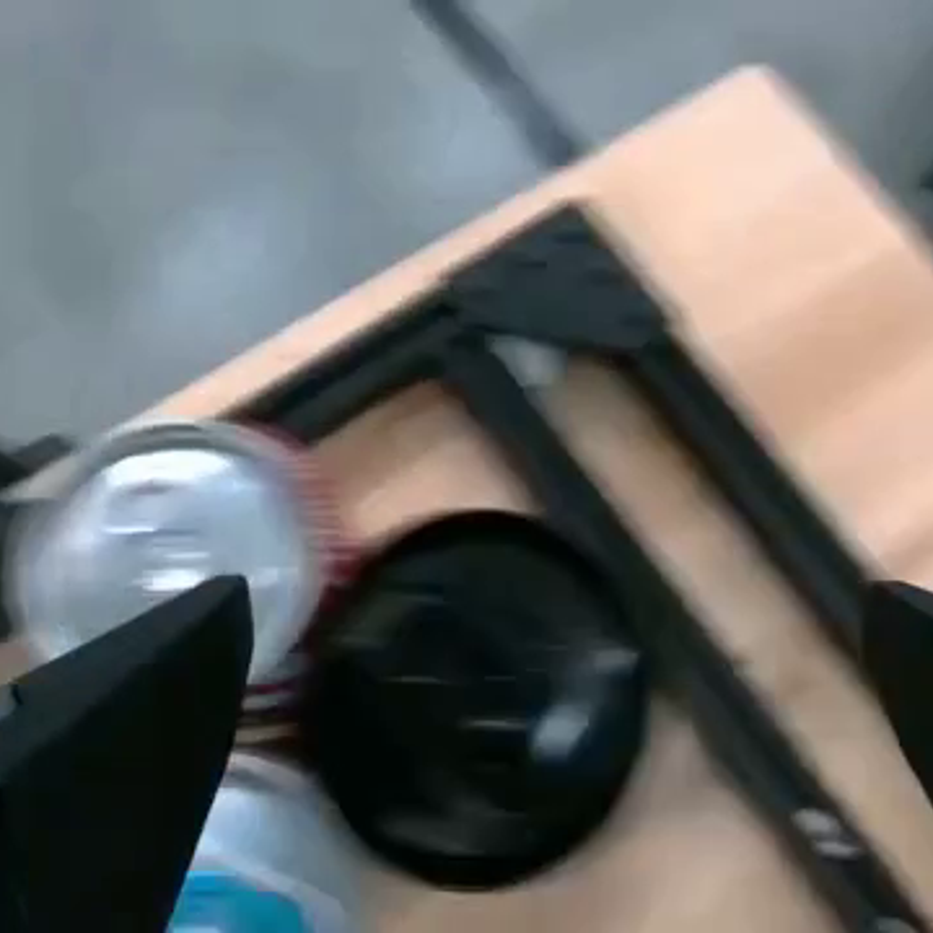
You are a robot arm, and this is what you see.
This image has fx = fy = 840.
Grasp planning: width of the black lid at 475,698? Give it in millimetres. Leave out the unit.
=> 49
